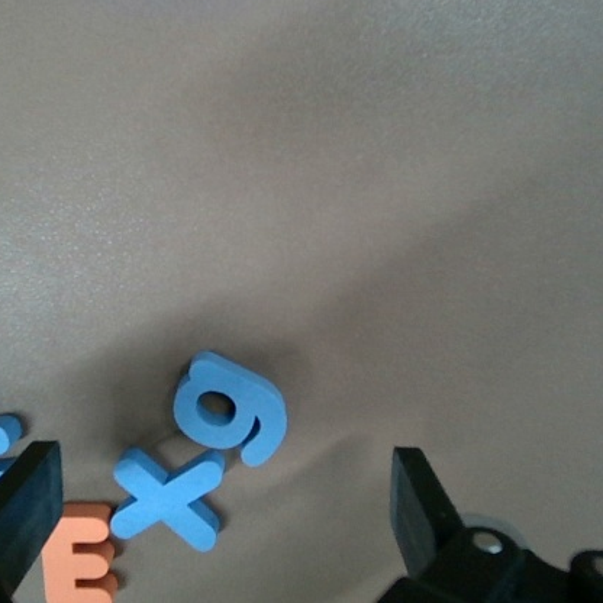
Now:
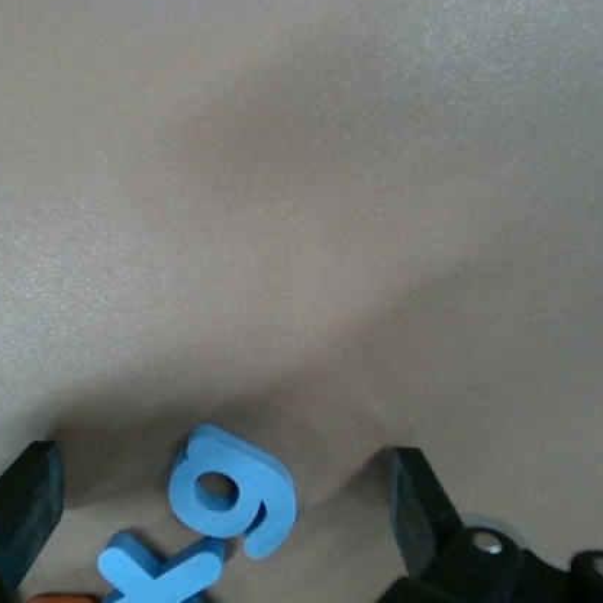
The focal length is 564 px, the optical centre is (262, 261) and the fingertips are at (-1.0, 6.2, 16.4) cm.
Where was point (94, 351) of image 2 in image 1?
[104, 287]
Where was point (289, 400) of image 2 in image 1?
[280, 329]
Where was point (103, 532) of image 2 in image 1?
[117, 446]
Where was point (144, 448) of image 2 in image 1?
[151, 372]
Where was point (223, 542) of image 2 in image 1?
[223, 452]
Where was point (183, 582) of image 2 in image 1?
[189, 487]
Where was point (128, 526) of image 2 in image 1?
[139, 441]
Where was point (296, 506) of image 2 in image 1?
[286, 421]
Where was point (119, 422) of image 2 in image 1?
[129, 349]
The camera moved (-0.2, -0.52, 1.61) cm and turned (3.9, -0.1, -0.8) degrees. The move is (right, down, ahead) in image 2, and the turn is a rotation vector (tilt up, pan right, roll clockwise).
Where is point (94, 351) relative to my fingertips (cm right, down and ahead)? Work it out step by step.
In image 1: (104, 287)
Lens distortion: small
Corrected for the turn = (104, 287) rotated by (-3.9, 0.1, 0.8) degrees = (104, 323)
Parallax in y = 323 - 351 = -28 px
Pixels from centre = 323 - 261 = 62 px
Depth = (focal length · move down - pixels from centre · move ahead) / parallax = (564 · (-0.52) - 62 · 1.61) / (-28) = (-293.28 - 99.82) / (-28) = -393.1 / (-28) = 14.0 cm
Right of the camera = (x - centre x) · depth / focal length = (94 - 262) · 14.0 / 564 = -4.2 cm
Down from the camera = (y - centre y) · depth / focal length = (351 - 261) · 14.0 / 564 = 2.2 cm
From the fingertips = (right, down, depth) - fingertips = (-4.2, 2.2, 14.0) - (-1.0, 6.2, 16.4) = (-3.2, -4.0, -2.4) cm
If I closed now, would that point be between the fingertips? no
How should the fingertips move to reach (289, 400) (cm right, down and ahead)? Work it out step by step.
In image 1: (280, 329)
Lens distortion: small
Corrected for the turn = (280, 329) rotated by (-3.9, 0.1, 0.8) degrees = (280, 369)
Parallax in y = 369 - 400 = -31 px
Pixels from centre = 369 - 261 = 108 px
Depth = (focal length · move down - pixels from centre · move ahead) / parallax = (564 · (-0.52) - 108 · 1.61) / (-31) = (-293.28 - 173.88) / (-31) = -467.16 / (-31) = 15.1 cm
Right of the camera = (x - centre x) · depth / focal length = (289 - 262) · 15.1 / 564 = 0.7 cm
Down from the camera = (y - centre y) · depth / focal length = (400 - 261) · 15.1 / 564 = 3.7 cm
From the fingertips = (right, down, depth) - fingertips = (0.7, 3.7, 15.1) - (-1.0, 6.2, 16.4) = (1.7, -2.5, -1.3) cm
If I closed now, would that point be between the fingertips? no
